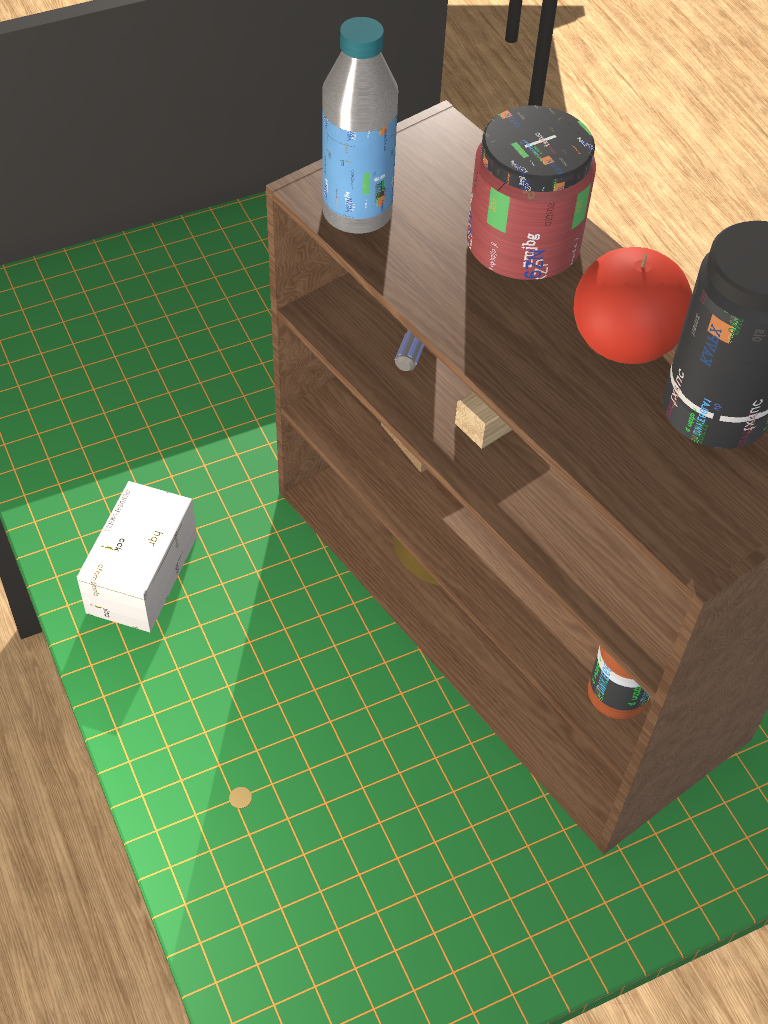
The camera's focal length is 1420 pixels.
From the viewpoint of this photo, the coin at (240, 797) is 125.3 centimetres away.
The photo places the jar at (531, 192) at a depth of 100.7 centimetres.
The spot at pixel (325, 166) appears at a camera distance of 106.8 centimetres.
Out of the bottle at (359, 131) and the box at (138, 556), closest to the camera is the bottle.
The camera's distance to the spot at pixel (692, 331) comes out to 92.3 centimetres.
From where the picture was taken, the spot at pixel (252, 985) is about 115.8 centimetres away.
